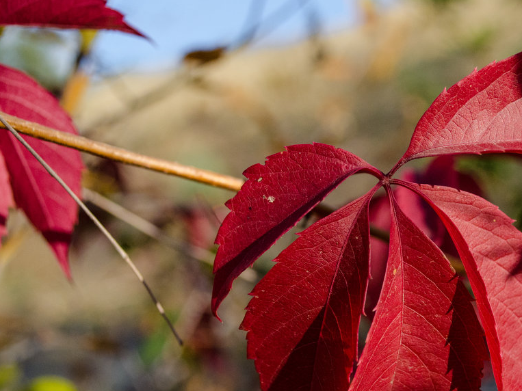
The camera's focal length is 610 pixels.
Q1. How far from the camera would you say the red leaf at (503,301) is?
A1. ~16.5 centimetres

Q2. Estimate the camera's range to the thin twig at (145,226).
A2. ~27.3 centimetres

